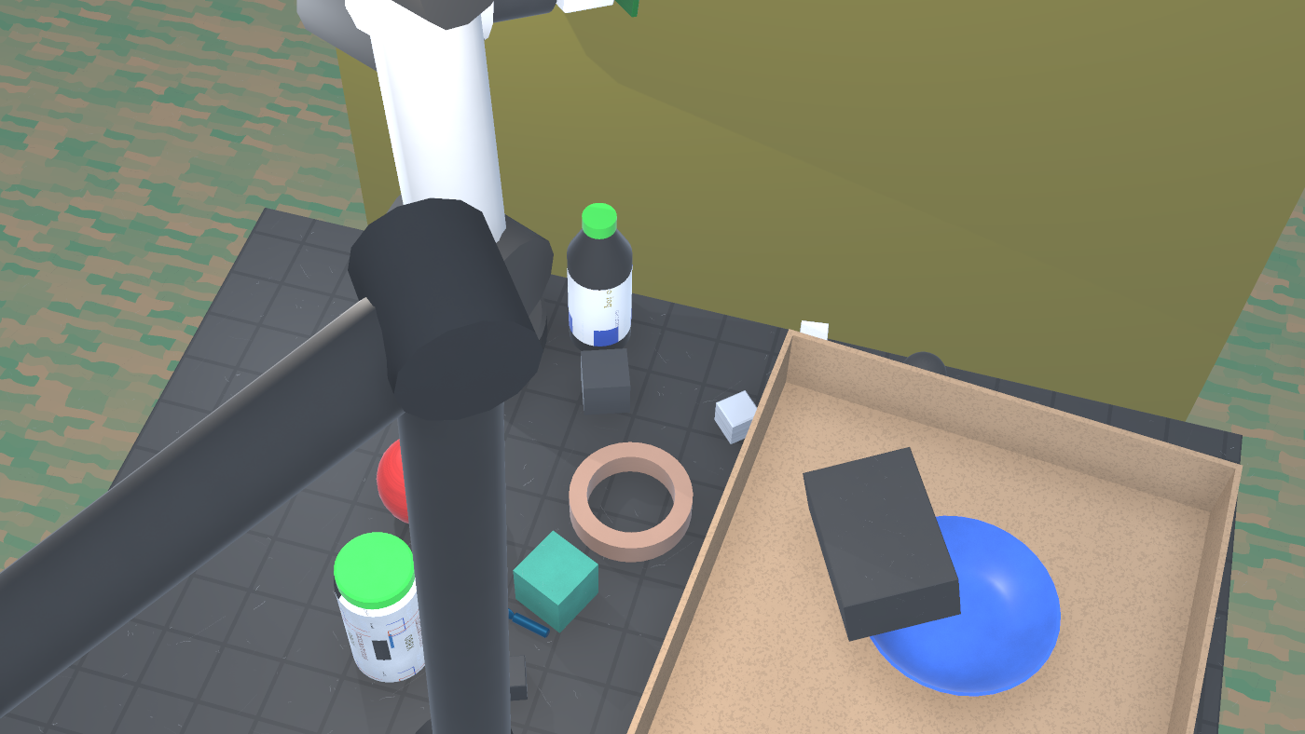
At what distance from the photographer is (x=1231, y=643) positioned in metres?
2.098

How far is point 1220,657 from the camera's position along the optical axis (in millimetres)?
1368

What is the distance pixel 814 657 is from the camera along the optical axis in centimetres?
135.7

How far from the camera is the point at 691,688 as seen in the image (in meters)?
1.338

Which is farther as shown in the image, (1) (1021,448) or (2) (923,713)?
(1) (1021,448)

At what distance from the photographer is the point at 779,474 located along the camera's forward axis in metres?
1.459

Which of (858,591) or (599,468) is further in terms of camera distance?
(599,468)

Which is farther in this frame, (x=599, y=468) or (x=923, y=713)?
(x=599, y=468)

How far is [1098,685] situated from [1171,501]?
0.650 feet

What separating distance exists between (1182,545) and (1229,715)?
72.0 centimetres

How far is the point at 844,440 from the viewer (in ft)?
4.861

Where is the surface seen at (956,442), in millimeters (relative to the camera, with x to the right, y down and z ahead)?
(273, 68, 1483)

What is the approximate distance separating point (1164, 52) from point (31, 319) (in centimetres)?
162.4

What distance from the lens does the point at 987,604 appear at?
138.4cm

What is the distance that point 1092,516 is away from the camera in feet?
4.727

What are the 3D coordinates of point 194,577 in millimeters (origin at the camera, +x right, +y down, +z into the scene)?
(-385, 177, 1390)

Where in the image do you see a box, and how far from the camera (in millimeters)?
(882, 544), 1315 millimeters

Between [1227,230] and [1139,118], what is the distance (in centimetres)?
16.6
